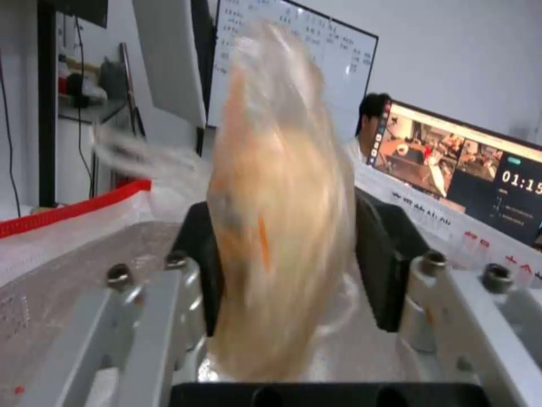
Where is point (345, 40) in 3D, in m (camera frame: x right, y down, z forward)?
(0.698, -1.191, 2.658)

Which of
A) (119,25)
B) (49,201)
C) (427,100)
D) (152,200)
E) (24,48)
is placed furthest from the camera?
(427,100)

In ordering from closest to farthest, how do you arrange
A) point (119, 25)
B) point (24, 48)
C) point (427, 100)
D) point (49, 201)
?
point (24, 48), point (49, 201), point (119, 25), point (427, 100)

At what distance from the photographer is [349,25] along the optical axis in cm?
262.6

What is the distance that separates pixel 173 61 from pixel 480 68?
3.374 meters

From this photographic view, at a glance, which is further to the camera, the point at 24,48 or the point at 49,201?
the point at 49,201

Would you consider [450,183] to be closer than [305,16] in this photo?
Yes

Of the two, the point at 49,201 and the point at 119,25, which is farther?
the point at 119,25

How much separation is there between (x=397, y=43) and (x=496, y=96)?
149.9 cm

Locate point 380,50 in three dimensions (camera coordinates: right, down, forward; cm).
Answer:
(108.4, -117.4, 278.0)

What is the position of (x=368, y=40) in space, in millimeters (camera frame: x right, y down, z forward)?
(938, -1217, 2704)

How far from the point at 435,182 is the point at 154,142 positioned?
2436mm

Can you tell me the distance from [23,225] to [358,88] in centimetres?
301.5

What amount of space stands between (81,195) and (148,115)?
119.4 centimetres

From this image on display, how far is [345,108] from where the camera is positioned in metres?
2.890

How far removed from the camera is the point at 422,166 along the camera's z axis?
1.179m

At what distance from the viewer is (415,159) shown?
119.1 cm

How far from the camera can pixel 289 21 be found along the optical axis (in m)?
2.474

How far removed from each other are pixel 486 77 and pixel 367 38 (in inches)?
63.76

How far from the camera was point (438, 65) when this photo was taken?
9.785 ft

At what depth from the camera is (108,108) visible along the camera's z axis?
1.895m

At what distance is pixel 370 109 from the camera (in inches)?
75.92

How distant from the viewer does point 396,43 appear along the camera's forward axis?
280.1 centimetres
